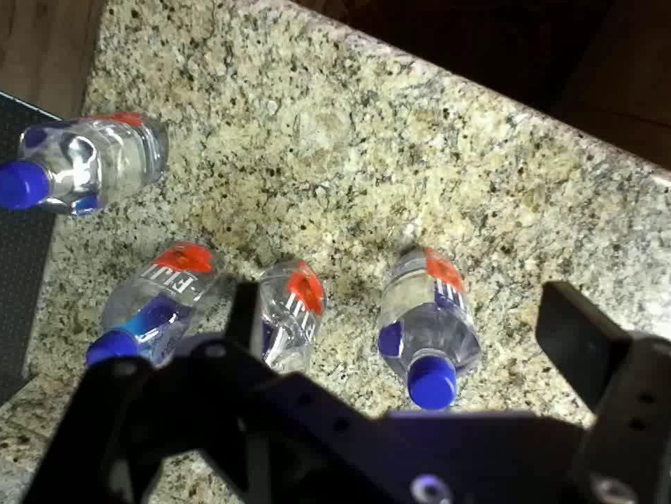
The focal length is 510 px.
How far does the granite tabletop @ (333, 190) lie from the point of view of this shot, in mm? About 475 mm
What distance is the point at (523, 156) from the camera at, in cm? About 44.6 cm
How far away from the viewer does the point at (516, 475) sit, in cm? About 8.4 cm
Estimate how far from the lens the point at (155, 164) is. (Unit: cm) About 45.0 cm
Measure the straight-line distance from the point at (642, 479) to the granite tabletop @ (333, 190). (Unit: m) About 0.414 m
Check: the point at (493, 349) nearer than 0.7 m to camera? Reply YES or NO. YES
